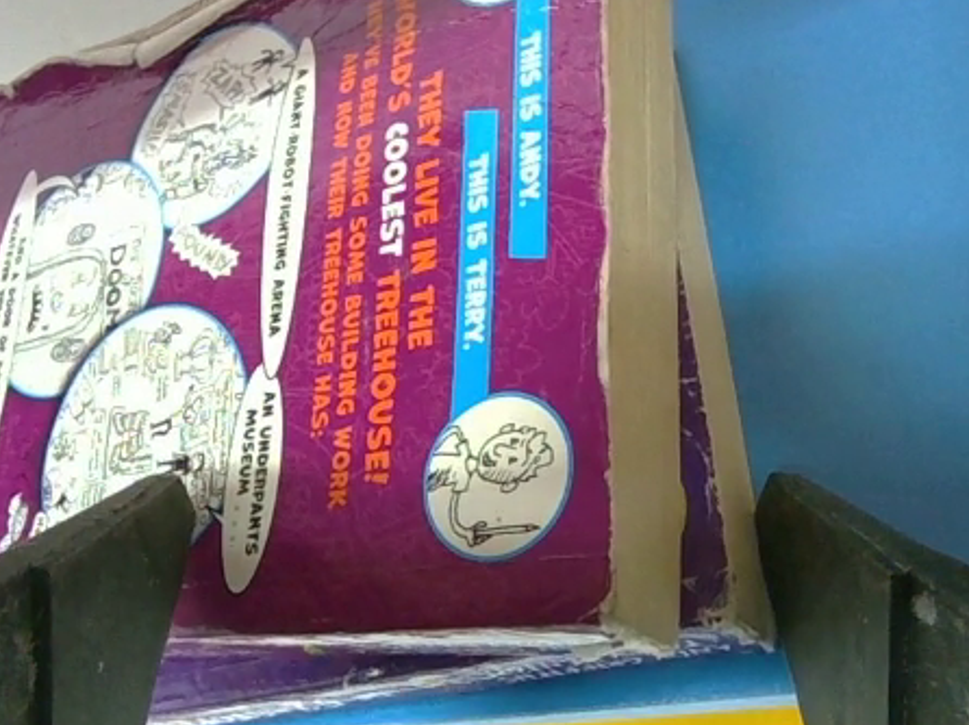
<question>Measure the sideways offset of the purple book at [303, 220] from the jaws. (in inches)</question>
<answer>Around 1.1 inches left.</answer>
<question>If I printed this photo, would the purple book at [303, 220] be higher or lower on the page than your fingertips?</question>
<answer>In the photo, the purple book at [303, 220] appears higher than the fingertips.</answer>
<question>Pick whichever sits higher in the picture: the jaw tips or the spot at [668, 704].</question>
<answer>The jaw tips are higher in the picture.</answer>
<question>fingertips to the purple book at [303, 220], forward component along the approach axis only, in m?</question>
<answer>Roughly 0.042 meters ahead of the tips.</answer>
